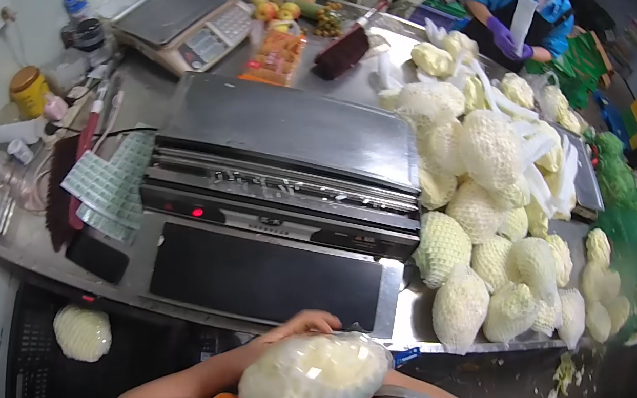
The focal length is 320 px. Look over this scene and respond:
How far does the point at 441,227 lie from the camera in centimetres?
66.6

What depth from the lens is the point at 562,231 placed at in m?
0.994

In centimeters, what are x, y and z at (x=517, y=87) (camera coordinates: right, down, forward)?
(84.7, -46.2, 106.6)

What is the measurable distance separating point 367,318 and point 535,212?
2.108 ft

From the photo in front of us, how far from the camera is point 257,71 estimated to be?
78.2 centimetres

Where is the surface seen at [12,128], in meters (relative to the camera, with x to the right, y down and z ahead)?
(-0.765, -0.198, 0.502)

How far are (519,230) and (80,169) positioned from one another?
1101mm

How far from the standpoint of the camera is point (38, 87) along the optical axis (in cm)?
55.4

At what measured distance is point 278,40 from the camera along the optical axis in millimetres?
853

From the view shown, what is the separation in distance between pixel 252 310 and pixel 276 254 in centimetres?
10.5

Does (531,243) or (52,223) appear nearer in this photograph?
(52,223)

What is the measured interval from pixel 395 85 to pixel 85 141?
88.2 centimetres

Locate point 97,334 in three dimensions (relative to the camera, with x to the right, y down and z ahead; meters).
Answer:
(-0.515, 0.324, 0.561)

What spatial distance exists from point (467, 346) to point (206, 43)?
1033 millimetres

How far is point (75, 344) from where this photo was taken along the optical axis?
526 mm

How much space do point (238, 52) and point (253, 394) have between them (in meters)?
0.900

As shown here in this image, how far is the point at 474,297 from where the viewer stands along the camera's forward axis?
612mm

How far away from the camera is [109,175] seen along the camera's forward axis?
598 mm

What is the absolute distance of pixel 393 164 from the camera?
60.3 centimetres
